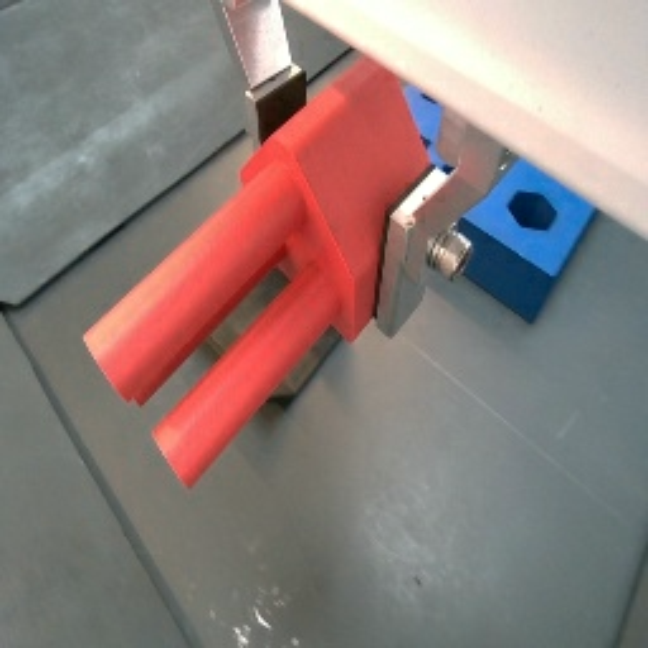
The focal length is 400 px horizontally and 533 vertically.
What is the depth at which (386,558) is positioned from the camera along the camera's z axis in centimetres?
28.1

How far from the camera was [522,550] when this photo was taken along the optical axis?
0.907 ft

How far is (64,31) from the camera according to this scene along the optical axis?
0.44 m

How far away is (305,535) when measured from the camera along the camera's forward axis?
29.2 centimetres

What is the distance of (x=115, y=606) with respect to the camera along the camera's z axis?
0.25 meters

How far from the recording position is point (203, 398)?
11.1cm

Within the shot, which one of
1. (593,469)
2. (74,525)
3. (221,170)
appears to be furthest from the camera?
(221,170)

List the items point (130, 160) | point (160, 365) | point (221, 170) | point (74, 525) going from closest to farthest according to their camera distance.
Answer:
point (160, 365) < point (74, 525) < point (130, 160) < point (221, 170)

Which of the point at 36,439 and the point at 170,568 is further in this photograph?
the point at 36,439

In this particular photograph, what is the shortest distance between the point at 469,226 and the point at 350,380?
0.15 metres

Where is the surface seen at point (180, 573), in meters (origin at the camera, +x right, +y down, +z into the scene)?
(-0.098, 0.136, 0.285)

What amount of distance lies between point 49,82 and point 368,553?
48.8cm

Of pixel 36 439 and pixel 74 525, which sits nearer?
pixel 74 525

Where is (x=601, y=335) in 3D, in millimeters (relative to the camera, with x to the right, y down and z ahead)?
(257, 8, 354)

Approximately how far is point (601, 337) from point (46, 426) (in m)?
0.49

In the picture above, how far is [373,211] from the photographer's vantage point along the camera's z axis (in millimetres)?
116

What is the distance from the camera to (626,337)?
351 mm

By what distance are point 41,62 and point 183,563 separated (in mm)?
427

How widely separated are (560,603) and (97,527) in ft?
1.06

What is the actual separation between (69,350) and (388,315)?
372mm

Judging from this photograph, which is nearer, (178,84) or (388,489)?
(388,489)

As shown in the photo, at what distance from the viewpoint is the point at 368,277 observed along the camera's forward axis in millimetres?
118

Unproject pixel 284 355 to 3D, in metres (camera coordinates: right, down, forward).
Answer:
(-0.010, 0.007, 0.121)
